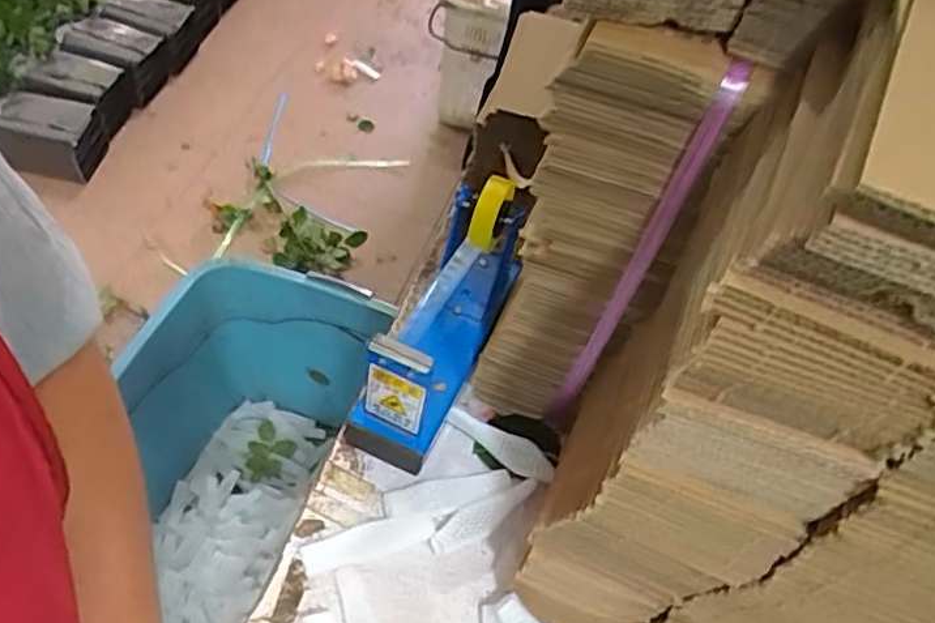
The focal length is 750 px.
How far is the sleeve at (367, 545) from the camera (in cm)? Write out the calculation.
Endpoints: (302, 564), (434, 520)
Actual span ≈ 9.3 cm
Span in the image = sqrt((434 - 302)^2 + (564 - 520)^2) = 139 px
Distance from the camera = focal length * actual span / span in the image = 750 * 9.3 / 139 = 50.2 cm
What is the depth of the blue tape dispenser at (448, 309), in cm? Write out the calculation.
Endpoints: (512, 180), (368, 454)
Actual span ≈ 21.9 cm
Span in the image = sqrt((512 - 368)^2 + (454 - 180)^2) = 310 px
Distance from the camera = focal length * actual span / span in the image = 750 * 21.9 / 310 = 53.0 cm
